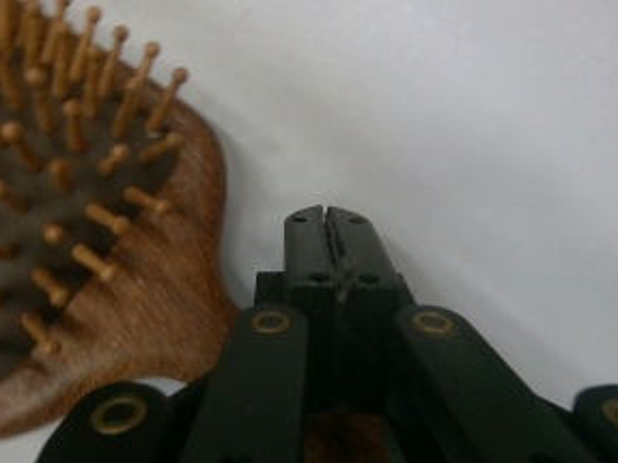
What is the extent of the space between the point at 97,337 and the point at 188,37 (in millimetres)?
84

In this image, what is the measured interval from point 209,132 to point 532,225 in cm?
8.4

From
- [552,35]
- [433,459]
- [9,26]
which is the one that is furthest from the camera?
[552,35]

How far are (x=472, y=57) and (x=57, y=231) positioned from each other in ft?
0.38

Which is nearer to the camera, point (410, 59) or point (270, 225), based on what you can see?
point (270, 225)

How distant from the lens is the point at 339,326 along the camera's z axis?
0.08 metres

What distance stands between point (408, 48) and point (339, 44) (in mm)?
20

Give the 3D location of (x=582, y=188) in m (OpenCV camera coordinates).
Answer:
(0.070, -0.011, 0.124)

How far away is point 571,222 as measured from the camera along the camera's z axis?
121mm

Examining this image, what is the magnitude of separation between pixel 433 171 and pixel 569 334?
49mm

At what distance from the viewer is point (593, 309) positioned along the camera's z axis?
114 millimetres

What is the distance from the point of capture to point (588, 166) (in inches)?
4.99

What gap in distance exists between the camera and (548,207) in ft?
0.40

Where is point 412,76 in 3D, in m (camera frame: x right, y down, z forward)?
(0.028, -0.043, 0.130)

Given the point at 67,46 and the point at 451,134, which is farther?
the point at 451,134

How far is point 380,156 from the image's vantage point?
0.12 meters

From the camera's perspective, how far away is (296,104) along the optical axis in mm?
124

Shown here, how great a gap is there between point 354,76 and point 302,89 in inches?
0.59

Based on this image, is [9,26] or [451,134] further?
[451,134]

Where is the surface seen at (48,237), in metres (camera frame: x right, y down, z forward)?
(-0.050, 0.001, 0.086)

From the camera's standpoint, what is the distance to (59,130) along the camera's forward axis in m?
0.09

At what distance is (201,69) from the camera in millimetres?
124

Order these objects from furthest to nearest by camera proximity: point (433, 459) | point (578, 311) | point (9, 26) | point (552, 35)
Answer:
point (552, 35) > point (578, 311) > point (9, 26) > point (433, 459)
